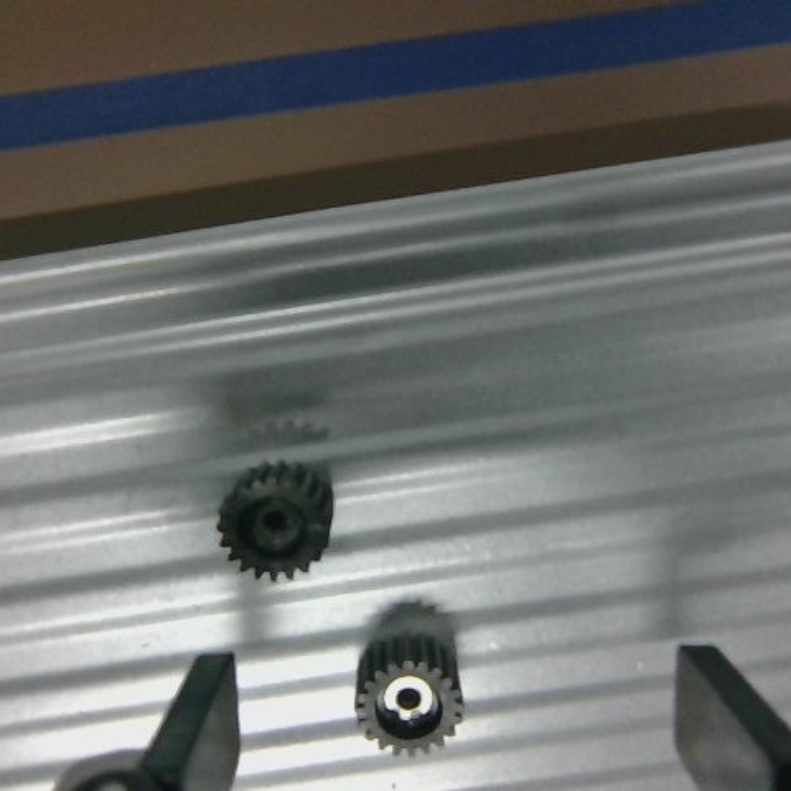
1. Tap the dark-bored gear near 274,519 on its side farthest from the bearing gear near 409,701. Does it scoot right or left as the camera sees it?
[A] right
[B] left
A
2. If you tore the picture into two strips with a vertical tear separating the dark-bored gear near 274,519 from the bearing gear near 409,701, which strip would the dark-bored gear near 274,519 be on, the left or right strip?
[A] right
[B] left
B
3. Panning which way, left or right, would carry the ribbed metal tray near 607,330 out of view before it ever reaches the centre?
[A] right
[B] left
B
